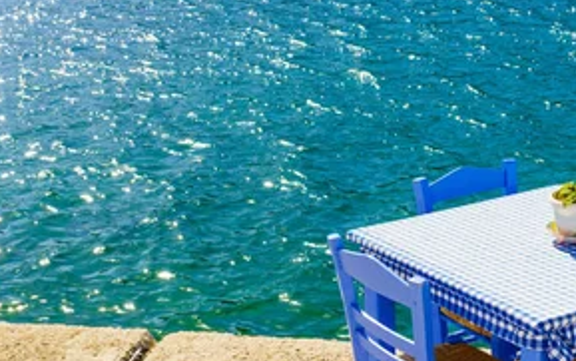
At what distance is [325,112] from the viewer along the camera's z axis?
16398 millimetres

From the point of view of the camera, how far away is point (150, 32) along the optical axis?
22309 millimetres

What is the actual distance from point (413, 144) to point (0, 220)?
5.85 meters

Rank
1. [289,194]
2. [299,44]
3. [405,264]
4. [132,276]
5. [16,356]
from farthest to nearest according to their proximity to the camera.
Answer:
[299,44] → [289,194] → [132,276] → [16,356] → [405,264]

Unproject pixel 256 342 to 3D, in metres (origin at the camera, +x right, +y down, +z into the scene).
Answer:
(-0.23, 1.15, 7.26)

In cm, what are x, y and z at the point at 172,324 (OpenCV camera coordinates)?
(-115, 142, 1011)

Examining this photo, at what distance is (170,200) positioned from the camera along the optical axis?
42.6ft

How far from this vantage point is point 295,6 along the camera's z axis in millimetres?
24425

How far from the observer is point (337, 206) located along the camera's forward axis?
12.8 metres

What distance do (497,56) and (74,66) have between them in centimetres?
796

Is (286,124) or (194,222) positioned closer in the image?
(194,222)

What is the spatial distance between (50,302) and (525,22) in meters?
14.2

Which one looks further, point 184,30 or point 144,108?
point 184,30

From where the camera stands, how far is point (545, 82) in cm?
1746

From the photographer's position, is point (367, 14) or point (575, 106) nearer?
point (575, 106)

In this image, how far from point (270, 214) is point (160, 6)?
13834 millimetres

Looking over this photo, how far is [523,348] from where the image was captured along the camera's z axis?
177 inches

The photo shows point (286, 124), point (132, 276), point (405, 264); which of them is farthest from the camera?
point (286, 124)

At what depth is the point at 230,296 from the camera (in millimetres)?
10678

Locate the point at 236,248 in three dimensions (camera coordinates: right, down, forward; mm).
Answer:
(-591, 777, 11695)

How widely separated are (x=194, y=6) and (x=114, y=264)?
14.6 m

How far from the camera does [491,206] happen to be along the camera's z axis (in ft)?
19.5

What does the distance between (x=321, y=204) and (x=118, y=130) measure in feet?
14.2
